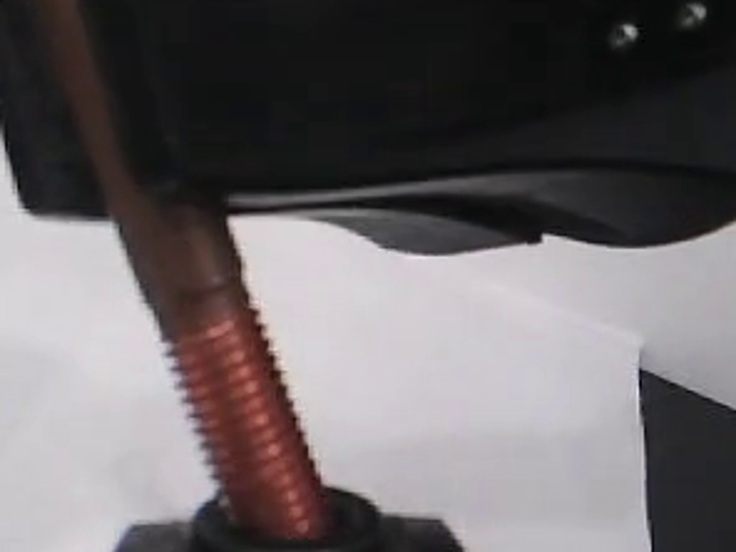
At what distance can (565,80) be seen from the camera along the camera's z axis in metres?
0.111

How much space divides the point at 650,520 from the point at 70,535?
28.7cm

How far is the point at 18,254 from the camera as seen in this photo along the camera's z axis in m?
0.572

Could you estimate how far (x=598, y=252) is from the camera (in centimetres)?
69.8

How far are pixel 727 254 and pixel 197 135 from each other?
0.616 meters

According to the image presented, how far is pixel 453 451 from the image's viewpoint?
57.9cm

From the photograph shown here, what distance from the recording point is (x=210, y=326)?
0.345 ft

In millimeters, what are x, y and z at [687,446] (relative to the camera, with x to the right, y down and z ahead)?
(167, 90, 665)

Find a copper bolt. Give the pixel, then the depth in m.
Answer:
(157, 257), 0.105 m

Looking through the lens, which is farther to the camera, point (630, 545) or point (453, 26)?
point (630, 545)

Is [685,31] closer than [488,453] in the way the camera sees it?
Yes

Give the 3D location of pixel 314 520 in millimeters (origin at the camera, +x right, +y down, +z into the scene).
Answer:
(-5, 21, 106)

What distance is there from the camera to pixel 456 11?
10.9 centimetres

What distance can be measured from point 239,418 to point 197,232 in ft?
0.054

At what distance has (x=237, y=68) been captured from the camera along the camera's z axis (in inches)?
4.15

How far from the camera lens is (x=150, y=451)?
50.0 cm

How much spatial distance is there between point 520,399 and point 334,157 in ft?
1.771

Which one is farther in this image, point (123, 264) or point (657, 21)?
point (123, 264)
